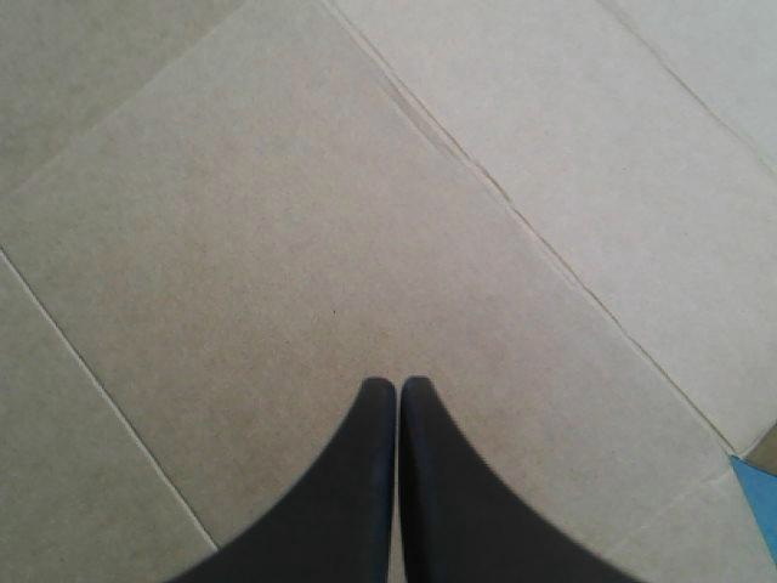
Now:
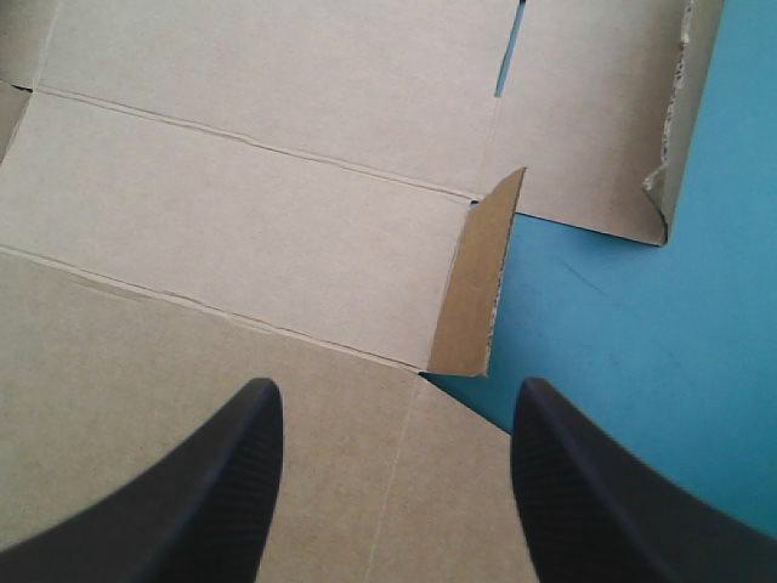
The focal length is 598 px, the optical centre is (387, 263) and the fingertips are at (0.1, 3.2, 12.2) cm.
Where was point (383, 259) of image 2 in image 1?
[755, 294]
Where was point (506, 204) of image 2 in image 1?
out of view
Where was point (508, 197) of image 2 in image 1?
out of view
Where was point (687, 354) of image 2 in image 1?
out of view
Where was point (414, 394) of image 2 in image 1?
[707, 475]
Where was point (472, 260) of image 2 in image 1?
out of view
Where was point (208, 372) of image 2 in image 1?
[470, 281]
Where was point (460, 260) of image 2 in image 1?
out of view
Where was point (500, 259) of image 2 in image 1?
out of view
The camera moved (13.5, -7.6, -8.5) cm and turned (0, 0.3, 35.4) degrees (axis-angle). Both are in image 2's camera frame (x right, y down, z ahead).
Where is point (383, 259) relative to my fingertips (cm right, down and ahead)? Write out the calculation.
In image 1: (755, 294)
Lens distortion: small
Corrected for the turn = (755, 294) rotated by (0, -0.3, -35.4) degrees = (701, 77)
Disparity in x = 701 - 383 = 318 px
Pixels from centre = 701 - 387 = 314 px
Depth = (focal length * move right - pixels from centre * move ahead) / disparity = (598 * 13.5 - 314 * (-8.5)) / 318 = (8073 - (-2669)) / 318 = 10742 / 318 = 33.8 cm
Right of the camera = (x - centre x) * depth / focal length = (383 - 387) * 33.8 / 598 = -0.2 cm
Down from the camera = (y - centre y) * depth / focal length = (259 - 263) * 33.8 / 598 = -0.2 cm
From the fingertips = (right, down, depth) - fingertips = (-0.2, -0.2, 33.8) - (0.1, 3.2, 12.2) = (-0.3, -3.4, 21.6) cm
Would closing now pinch that exact spot? no
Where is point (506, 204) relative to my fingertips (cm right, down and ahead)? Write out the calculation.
In image 1: out of view, so can't triangulate
Depth by eye ≈ 25.8 cm
Right of the camera = (x - centre x) * depth / focal length = (506 - 387) * 25.8 / 598 = 5.1 cm
Down from the camera = (y - centre y) * depth / focal length = (204 - 263) * 25.8 / 598 = -2.5 cm
From the fingertips = (right, down, depth) - fingertips = (5.1, -2.5, 25.8) - (0.1, 3.2, 12.2) = (5.0, -5.7, 13.6) cm
Would closing now pinch that exact spot? no
